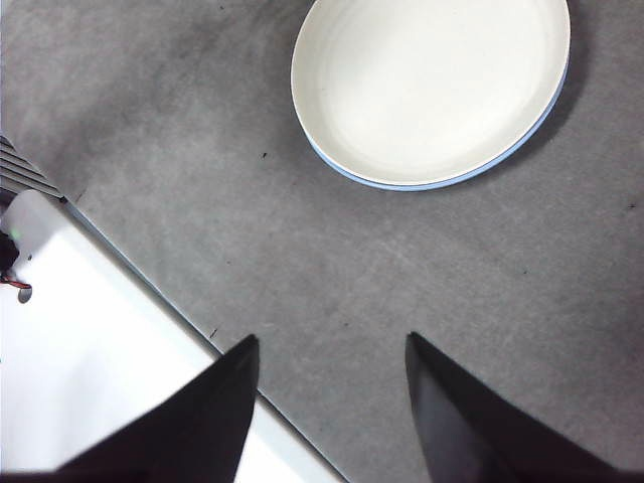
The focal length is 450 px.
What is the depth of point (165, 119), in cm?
45.1
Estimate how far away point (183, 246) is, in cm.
40.5
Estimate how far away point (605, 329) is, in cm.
27.6
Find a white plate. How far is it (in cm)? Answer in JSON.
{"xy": [433, 85], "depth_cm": 34.9}
